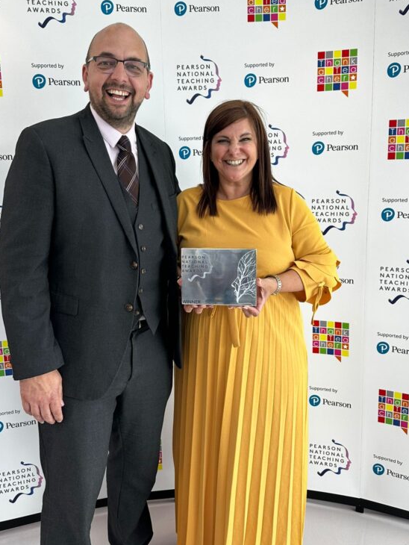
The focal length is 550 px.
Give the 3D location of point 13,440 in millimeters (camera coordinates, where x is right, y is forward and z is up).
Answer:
(-961, 2795, -839)

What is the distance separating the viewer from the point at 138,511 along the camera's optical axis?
2.36m

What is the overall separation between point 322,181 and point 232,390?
3.96ft

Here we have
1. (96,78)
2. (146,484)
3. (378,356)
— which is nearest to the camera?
(96,78)

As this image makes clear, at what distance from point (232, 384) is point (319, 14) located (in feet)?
5.80

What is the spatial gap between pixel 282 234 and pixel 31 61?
4.59ft

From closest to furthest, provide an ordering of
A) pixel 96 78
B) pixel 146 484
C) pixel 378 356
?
pixel 96 78 < pixel 146 484 < pixel 378 356

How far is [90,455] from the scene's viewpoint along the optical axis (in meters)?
2.00

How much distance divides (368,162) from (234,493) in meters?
1.61

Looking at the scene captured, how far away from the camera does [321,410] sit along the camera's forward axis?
9.77ft

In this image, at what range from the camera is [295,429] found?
215cm

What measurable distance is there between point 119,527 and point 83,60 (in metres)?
2.10

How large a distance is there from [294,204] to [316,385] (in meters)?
1.25

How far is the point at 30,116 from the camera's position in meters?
2.51

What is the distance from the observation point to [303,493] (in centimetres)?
227

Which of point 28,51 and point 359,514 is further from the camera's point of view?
point 359,514

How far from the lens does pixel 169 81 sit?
270cm

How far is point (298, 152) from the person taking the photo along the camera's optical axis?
273cm

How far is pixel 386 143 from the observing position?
8.56 feet

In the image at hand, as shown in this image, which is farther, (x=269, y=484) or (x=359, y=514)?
(x=359, y=514)

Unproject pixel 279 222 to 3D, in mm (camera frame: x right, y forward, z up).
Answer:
(282, 2076, 190)

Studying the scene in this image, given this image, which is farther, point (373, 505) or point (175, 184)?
point (373, 505)

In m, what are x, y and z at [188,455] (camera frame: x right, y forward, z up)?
(-0.06, 2.22, -0.73)
